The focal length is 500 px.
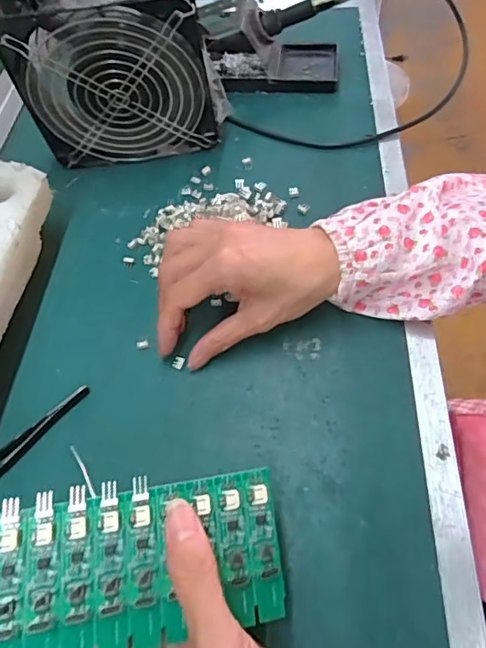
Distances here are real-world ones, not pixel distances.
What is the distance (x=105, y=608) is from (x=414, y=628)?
15.7 cm

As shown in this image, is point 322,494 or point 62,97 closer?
point 322,494

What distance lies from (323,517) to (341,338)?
11.2cm

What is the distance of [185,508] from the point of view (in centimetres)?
25.4

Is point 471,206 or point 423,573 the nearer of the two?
point 423,573

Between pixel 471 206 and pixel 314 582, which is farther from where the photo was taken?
pixel 471 206

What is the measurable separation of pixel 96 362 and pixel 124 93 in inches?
8.39

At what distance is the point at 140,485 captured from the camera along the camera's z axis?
0.265 metres

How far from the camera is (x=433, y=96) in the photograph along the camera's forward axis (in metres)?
1.483

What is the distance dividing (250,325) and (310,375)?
0.181ft

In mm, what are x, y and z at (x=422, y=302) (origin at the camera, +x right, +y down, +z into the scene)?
(124, -18, 338)

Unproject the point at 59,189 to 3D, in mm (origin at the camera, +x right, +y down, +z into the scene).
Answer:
(-168, -128, 456)

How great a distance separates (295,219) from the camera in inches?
16.01

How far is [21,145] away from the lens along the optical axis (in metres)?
0.472

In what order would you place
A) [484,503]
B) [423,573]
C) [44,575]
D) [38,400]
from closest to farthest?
[44,575], [423,573], [38,400], [484,503]

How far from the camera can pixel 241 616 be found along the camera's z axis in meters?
0.257

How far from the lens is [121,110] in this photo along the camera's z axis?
402 mm

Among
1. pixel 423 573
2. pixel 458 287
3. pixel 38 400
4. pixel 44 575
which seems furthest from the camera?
pixel 38 400

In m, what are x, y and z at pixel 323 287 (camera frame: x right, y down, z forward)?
(0.053, -0.026, 0.324)

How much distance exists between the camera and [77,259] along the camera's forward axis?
41.7 cm

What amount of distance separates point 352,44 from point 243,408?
0.411 metres

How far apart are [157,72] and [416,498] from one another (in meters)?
0.350

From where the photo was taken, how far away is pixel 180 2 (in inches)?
12.87
